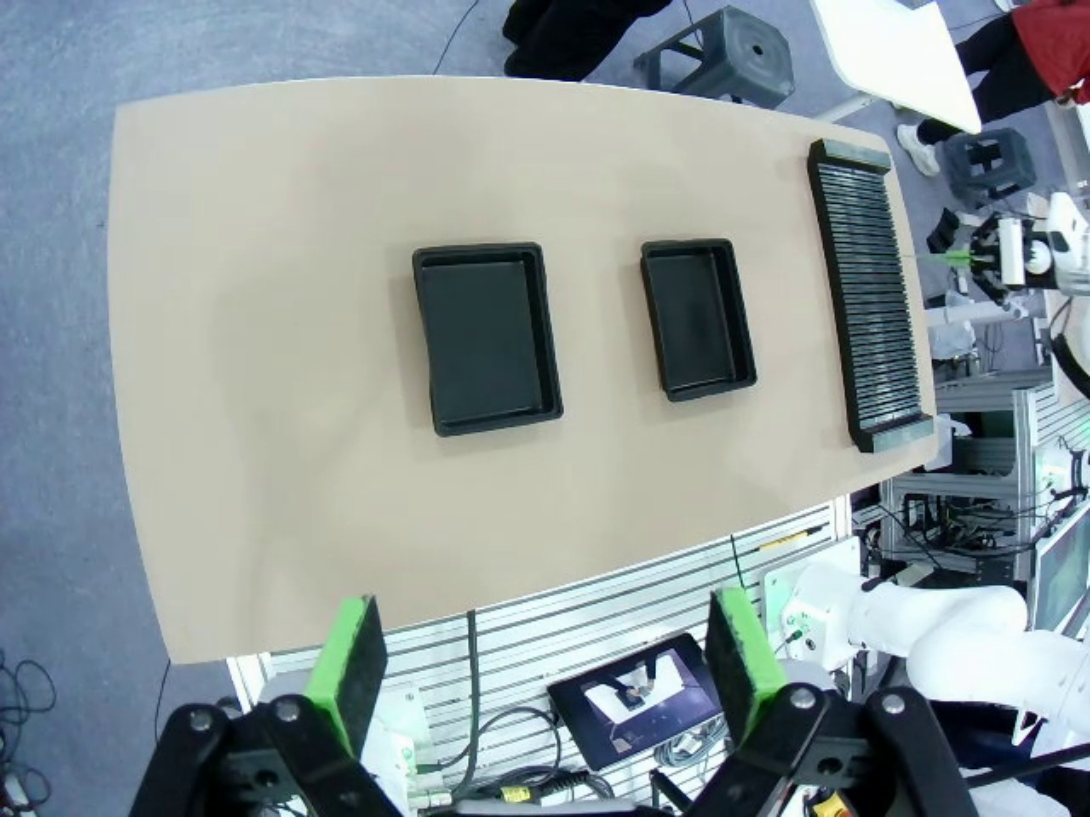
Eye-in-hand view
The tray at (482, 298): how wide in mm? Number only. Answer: 131
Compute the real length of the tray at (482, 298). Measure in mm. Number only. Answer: 190
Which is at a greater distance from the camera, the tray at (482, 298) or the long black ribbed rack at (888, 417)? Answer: long black ribbed rack
